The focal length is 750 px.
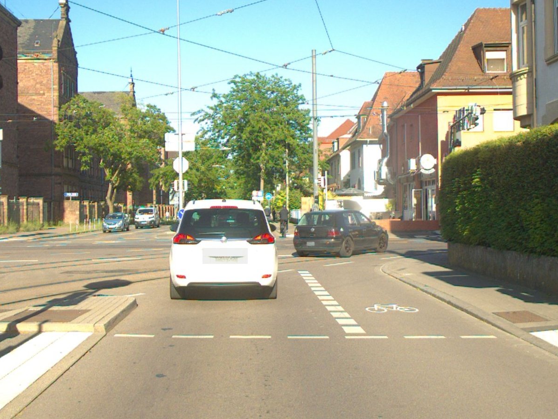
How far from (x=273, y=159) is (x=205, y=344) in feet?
226

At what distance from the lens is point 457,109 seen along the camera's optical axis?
137 feet

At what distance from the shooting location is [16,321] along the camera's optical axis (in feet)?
30.2

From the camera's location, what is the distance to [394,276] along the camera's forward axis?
16.6m

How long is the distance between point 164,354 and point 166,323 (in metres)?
2.14

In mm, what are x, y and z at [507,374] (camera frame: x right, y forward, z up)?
(2114, 6997, -1454)

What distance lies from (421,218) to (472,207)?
86.3ft

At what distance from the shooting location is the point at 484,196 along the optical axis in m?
15.0

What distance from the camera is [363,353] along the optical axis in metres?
8.02

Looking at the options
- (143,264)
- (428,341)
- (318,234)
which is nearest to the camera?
(428,341)

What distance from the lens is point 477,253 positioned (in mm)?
16157

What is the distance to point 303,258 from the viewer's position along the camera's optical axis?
73.9 ft

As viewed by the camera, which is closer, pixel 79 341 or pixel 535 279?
pixel 79 341

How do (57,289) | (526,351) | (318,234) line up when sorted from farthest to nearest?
(318,234)
(57,289)
(526,351)

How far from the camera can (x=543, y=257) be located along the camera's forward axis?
12.5 metres

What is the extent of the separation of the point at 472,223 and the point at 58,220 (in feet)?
223

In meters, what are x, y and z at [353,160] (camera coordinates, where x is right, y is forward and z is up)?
(7.44, 75.16, 4.65)

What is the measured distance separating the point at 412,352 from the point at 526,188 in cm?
575

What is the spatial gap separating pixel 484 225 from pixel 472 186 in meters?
1.10

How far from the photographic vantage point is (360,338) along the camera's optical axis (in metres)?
8.89

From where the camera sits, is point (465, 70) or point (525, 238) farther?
point (465, 70)

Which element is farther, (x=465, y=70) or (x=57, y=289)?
(x=465, y=70)

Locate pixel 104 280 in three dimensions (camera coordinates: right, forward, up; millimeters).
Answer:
(-3737, 16108, -1438)
